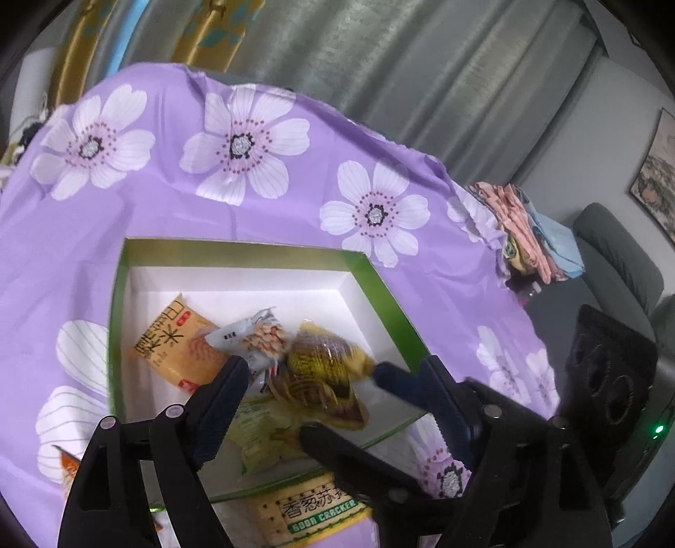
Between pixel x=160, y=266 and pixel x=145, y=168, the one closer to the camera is pixel x=160, y=266.
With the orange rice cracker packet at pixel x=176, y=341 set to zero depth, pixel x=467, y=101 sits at 0.60 m.
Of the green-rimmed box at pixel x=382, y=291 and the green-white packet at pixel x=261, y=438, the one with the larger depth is the green-rimmed box.
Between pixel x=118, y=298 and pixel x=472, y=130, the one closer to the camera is pixel x=118, y=298.
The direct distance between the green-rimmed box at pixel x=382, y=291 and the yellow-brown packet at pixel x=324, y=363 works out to 0.14 m.
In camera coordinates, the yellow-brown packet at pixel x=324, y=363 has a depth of 0.18 m.
